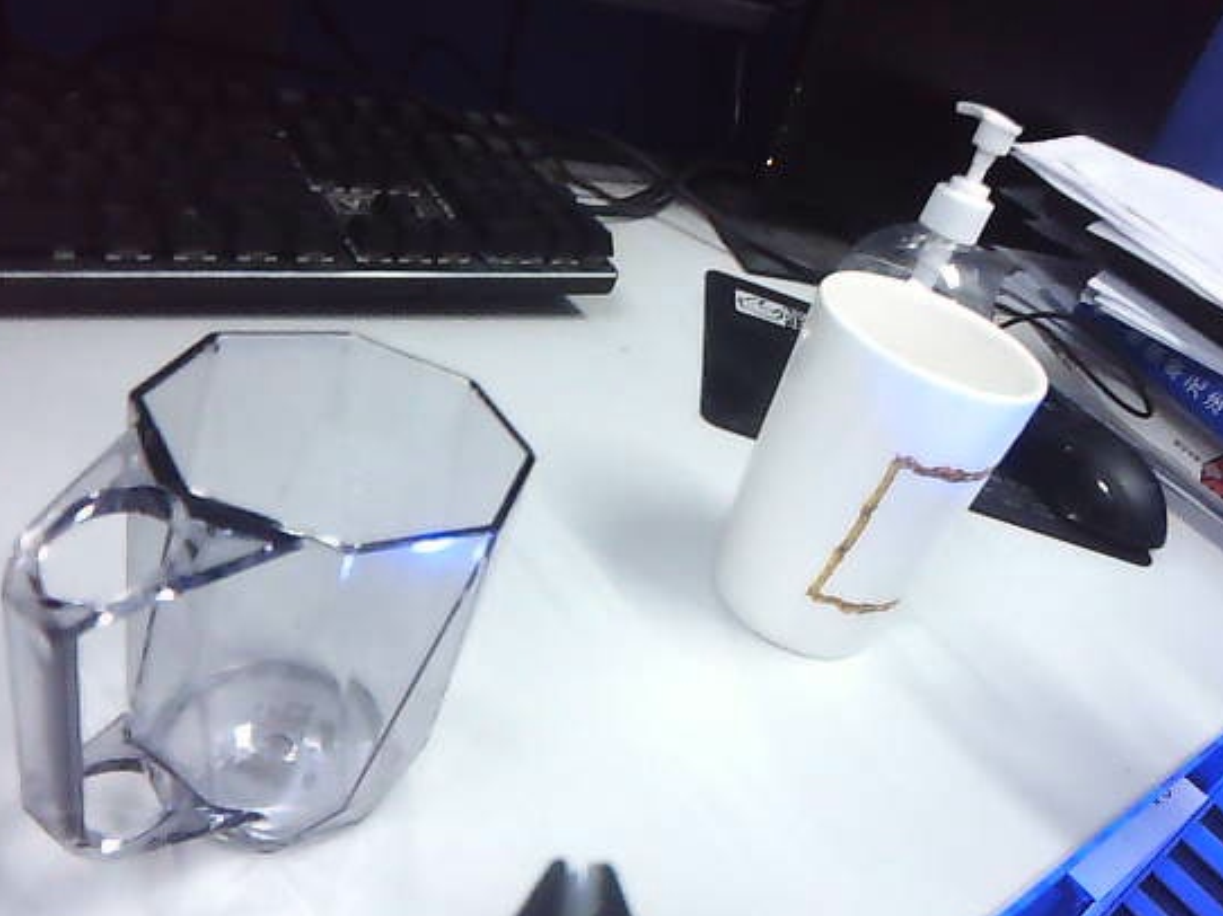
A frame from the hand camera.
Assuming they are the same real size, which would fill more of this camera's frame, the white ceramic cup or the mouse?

The white ceramic cup.

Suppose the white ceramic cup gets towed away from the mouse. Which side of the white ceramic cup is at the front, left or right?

Left.

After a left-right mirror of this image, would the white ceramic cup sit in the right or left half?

Left.

